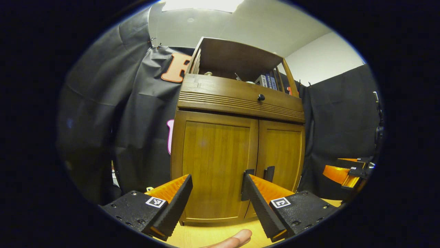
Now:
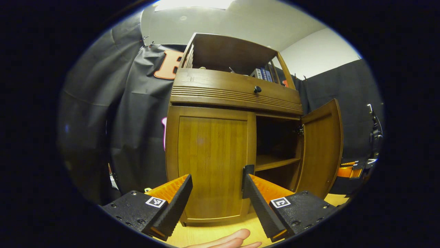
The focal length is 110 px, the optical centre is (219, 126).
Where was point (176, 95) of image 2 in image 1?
[184, 101]
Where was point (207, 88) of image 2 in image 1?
[213, 94]
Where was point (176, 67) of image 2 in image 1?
[183, 70]
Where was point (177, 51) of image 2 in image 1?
[185, 54]
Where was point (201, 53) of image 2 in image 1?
[208, 58]
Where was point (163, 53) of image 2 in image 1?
[171, 56]
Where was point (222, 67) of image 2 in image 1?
[228, 72]
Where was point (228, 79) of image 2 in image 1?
[233, 86]
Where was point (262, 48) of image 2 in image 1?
[267, 54]
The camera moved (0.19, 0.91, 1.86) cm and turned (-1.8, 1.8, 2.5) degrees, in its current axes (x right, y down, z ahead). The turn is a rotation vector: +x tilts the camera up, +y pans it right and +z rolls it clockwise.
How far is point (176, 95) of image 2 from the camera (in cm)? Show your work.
Match in image 1: (184, 101)
Lens distortion: too large to triangulate
Depth by eye ~ 29.9 cm
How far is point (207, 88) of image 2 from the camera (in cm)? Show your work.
Match in image 1: (213, 94)
Lens distortion: too large to triangulate
Depth by eye ~ 32.6 cm
